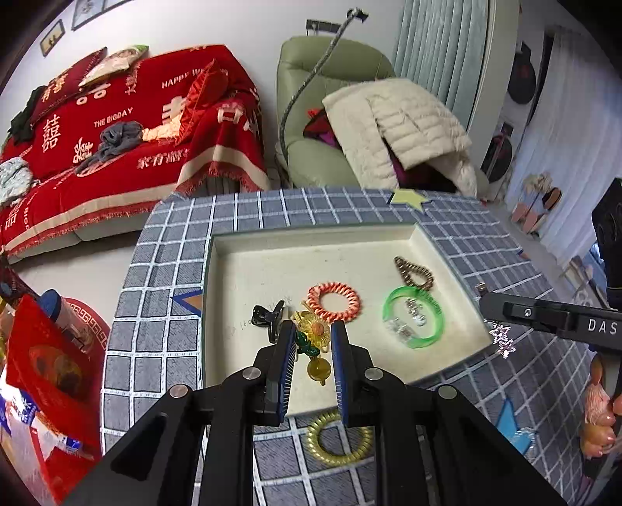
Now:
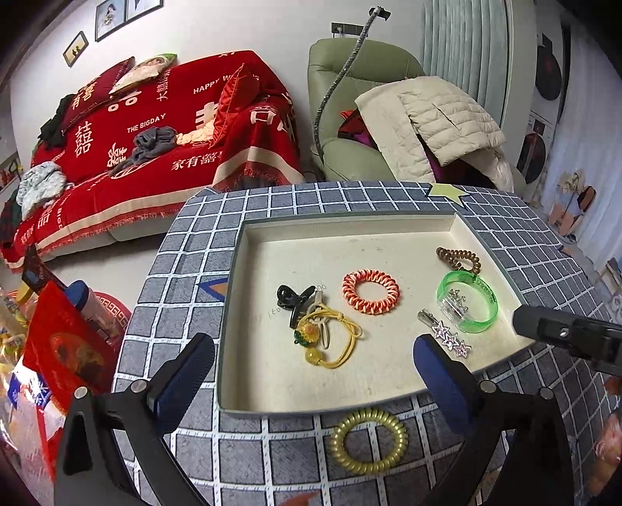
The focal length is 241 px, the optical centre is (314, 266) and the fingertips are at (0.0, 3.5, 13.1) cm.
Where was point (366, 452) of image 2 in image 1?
[337, 446]
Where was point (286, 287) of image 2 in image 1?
[260, 307]
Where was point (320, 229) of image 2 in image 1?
[286, 240]
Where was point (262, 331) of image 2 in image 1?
[235, 342]
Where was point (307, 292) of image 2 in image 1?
[278, 308]
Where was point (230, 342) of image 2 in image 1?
[208, 354]
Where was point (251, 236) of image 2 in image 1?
[220, 247]
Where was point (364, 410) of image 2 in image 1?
[332, 411]
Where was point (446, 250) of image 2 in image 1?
[403, 261]
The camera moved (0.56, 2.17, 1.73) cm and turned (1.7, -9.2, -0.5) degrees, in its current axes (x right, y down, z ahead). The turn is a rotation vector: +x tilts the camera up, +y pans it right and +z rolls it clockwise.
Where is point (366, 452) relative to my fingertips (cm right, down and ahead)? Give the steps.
Match in image 1: (337, 446)
Lens distortion: too large to triangulate
Depth by eye ≈ 13.2 cm
Right of the camera ≈ 3.7 cm
Down from the camera ≈ 13.3 cm
From the fingertips = (right, down, depth) − fingertips = (3.7, 13.3, 13.2) − (0.0, 3.5, 13.1) = (3.7, 9.8, 0.1) cm
Is that point where the fingertips would close? no
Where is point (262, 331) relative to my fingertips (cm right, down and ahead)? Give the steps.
Match in image 1: (235, 342)
Lens distortion: too large to triangulate
Depth by eye ≈ 20.5 cm
Right of the camera ≈ -4.6 cm
Down from the camera ≈ 5.8 cm
From the fingertips = (right, down, depth) − fingertips = (-4.6, 5.8, 20.5) − (0.0, 3.5, 13.1) = (-4.6, 2.3, 7.4) cm
Is that point where the fingertips would close? no
